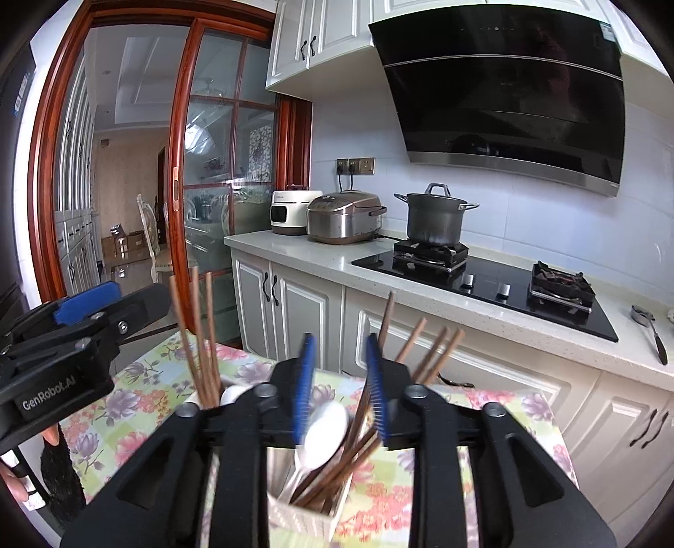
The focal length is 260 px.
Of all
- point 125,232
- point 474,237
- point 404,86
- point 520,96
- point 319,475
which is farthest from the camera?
point 125,232

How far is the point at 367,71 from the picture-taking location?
2.981ft

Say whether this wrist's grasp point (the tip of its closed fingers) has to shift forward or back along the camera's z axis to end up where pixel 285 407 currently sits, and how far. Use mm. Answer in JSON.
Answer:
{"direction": "back", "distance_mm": 53}

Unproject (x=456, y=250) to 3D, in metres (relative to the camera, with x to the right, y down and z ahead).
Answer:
(0.379, -0.091, 0.775)

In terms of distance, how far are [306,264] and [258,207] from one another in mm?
899

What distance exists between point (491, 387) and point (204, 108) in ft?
5.57

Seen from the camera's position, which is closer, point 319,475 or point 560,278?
point 319,475

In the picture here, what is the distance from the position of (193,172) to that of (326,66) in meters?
0.85

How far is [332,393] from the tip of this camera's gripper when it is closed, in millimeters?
312

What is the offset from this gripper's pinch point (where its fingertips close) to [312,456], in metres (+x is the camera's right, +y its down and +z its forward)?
(-0.021, 0.100, 0.035)

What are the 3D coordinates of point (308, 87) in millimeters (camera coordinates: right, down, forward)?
(-163, -1049, 1146)

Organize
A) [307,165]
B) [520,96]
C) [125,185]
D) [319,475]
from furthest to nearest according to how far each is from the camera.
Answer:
[125,185], [307,165], [520,96], [319,475]

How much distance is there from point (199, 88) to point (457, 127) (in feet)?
4.24

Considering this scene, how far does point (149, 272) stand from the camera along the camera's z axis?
325.1 centimetres

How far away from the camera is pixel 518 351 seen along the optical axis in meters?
0.45

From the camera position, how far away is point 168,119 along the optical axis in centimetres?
331.2

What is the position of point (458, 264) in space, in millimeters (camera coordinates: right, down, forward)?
(389, -47, 781)

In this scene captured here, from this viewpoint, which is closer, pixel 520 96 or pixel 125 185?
pixel 520 96

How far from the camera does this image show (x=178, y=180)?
3.423 feet

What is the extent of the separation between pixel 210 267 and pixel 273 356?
638 millimetres

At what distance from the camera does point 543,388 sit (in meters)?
0.42

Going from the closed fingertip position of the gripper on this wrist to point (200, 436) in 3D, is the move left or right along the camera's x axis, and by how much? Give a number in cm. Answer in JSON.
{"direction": "left", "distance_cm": 4.4}

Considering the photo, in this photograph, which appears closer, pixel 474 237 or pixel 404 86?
pixel 404 86

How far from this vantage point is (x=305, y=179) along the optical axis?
154.9cm

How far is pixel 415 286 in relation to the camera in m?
0.63

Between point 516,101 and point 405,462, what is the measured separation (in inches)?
39.38

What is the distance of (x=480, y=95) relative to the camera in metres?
0.62
